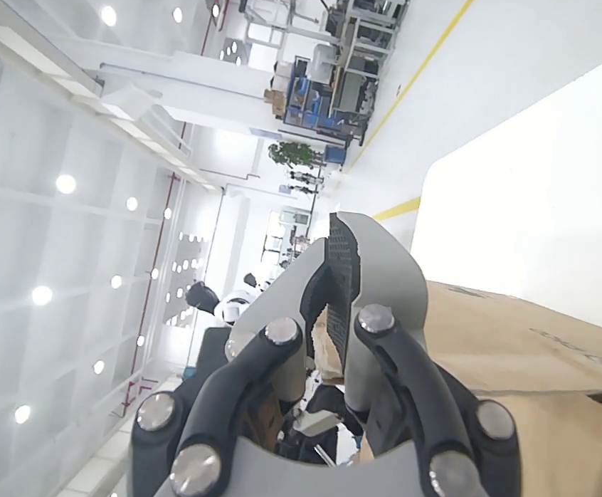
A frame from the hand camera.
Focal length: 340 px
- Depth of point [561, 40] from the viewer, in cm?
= 117.7
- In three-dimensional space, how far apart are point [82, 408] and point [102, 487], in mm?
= 1387
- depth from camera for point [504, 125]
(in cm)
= 49.4
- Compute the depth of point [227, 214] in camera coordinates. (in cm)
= 779.3
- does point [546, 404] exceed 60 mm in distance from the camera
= Yes.
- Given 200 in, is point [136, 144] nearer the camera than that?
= No.
